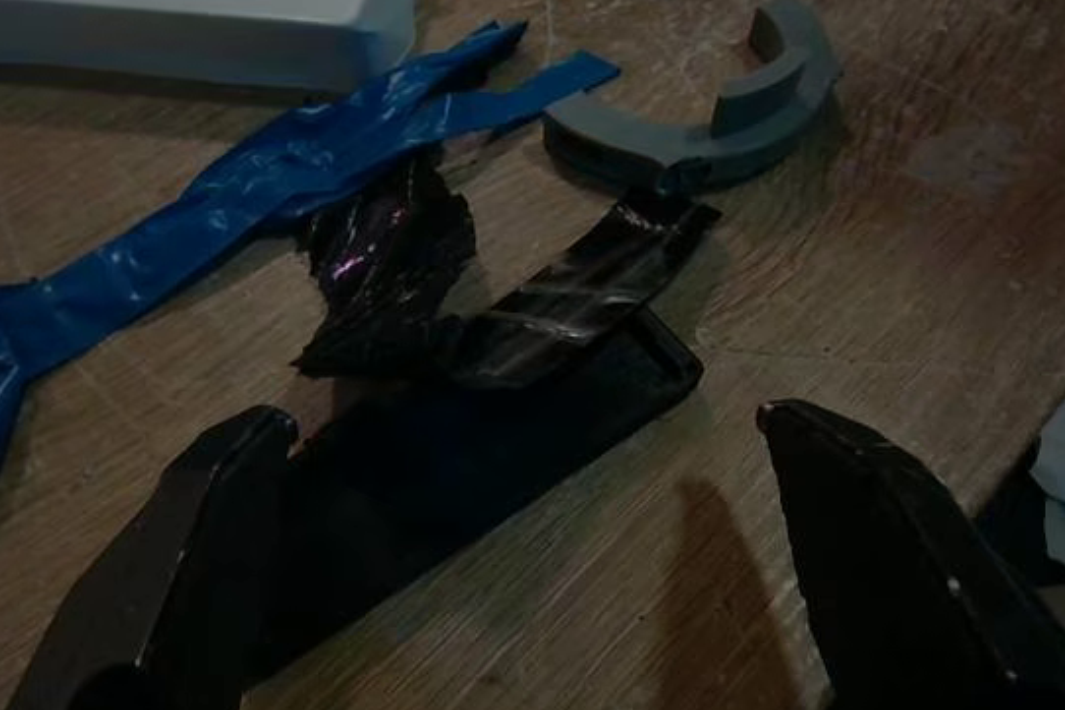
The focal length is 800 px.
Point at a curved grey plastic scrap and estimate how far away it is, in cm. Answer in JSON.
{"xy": [767, 107], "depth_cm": 15.4}
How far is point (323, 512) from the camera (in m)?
0.120
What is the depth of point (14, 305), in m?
0.145
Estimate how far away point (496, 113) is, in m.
0.167
